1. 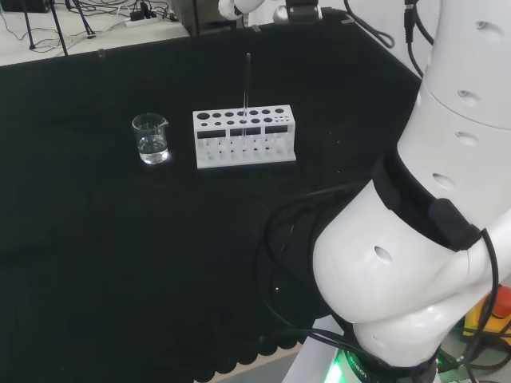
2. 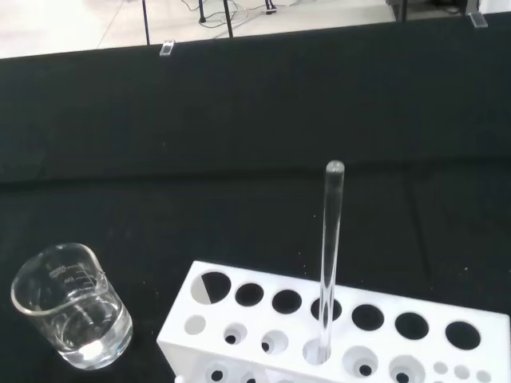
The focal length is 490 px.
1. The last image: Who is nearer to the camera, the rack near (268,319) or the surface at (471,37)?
rack near (268,319)
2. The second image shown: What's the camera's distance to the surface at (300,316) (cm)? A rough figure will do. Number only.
34
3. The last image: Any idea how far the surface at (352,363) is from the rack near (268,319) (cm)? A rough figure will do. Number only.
6
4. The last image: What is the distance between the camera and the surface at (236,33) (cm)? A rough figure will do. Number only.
244
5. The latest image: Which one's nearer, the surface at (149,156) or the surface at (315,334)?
surface at (315,334)
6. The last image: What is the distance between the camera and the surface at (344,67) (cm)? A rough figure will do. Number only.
71
